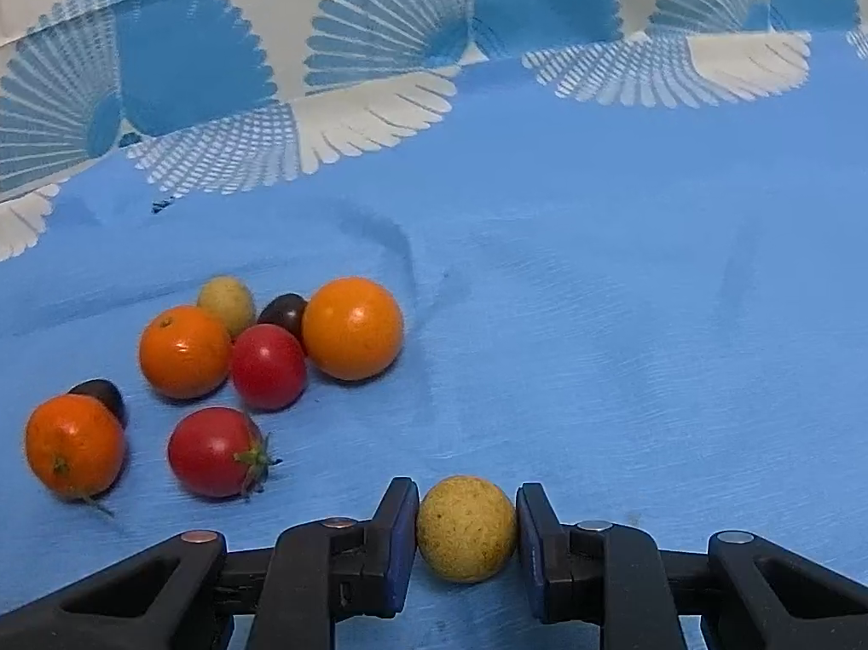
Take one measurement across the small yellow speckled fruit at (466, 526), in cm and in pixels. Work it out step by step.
Actual size: about 2.4 cm
Opposite edges: (466, 476), (466, 583)
Size in pixels = 583 - 476 = 107 px
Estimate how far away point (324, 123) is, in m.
0.427
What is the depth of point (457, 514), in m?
0.131
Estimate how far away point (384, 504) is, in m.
0.124
